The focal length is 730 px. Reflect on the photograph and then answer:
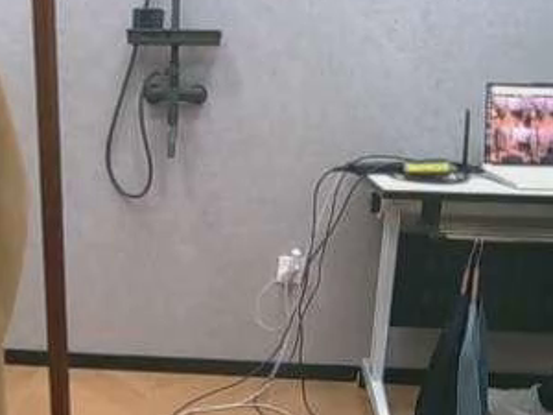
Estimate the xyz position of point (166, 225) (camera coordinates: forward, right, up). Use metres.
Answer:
(2.372, -0.360, -0.061)

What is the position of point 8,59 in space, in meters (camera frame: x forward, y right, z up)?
(2.241, -0.833, 0.460)

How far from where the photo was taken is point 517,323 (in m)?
2.261

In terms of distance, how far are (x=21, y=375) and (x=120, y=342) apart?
0.358m

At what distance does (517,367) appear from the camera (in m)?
2.499

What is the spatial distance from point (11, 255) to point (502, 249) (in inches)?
64.10

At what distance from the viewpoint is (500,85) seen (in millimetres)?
2170

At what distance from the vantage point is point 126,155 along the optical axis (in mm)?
2326

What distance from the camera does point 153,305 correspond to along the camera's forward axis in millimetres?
2414

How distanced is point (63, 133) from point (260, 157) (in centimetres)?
63.1

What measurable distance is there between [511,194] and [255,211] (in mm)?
810

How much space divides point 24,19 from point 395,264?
134.5 centimetres

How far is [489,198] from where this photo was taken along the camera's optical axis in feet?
6.177

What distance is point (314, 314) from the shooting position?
8.025 feet

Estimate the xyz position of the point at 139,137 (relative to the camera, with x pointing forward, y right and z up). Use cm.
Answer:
(231.8, -43.7, 22.1)

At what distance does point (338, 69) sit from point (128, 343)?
1123mm

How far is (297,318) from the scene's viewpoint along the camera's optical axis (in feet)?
8.016

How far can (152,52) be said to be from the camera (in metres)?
2.273
